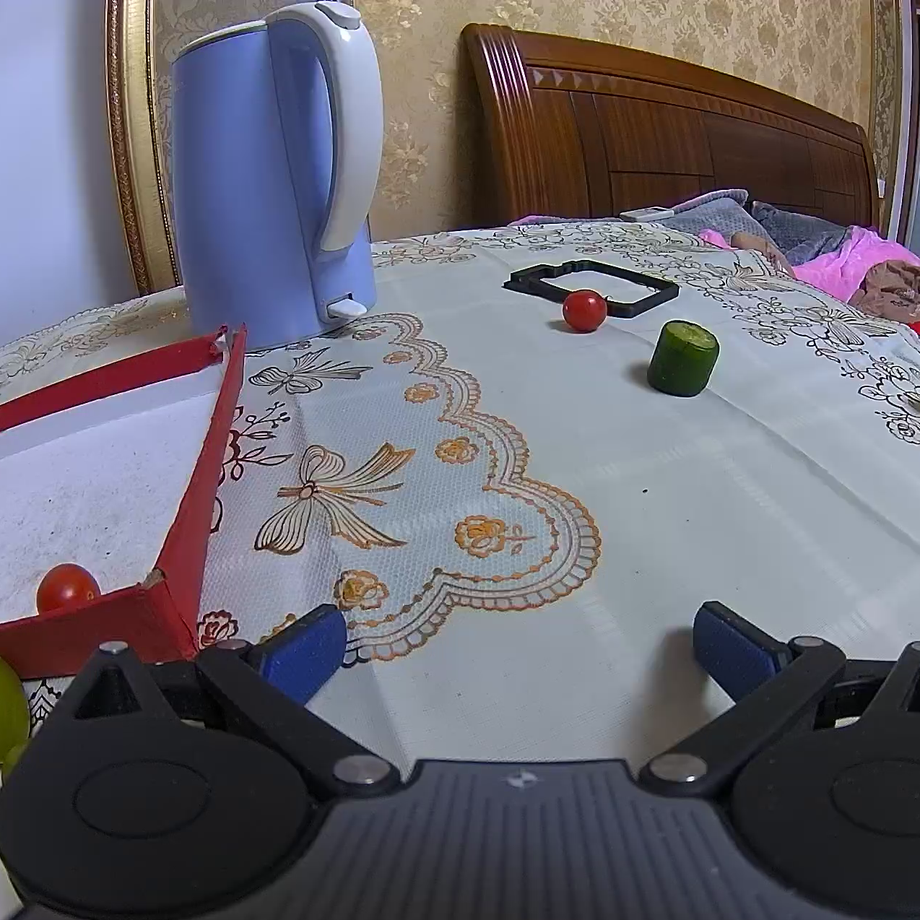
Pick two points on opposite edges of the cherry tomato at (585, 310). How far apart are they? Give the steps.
Real size ≈ 2.7 cm
Endpoints: (562, 310), (606, 310)
Size in pixels = 606 - 562 = 44 px
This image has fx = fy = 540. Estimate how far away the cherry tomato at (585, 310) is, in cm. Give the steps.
Distance = focal length × real size / size in pixels = 540 × 2.7 / 44 = 33.1 cm
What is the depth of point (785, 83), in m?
1.23
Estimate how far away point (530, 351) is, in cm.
30.4
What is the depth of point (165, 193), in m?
0.60
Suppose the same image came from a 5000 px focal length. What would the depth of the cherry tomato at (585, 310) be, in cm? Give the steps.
Distance = focal length × real size / size in pixels = 5000 × 2.7 / 44 = 306.8 cm
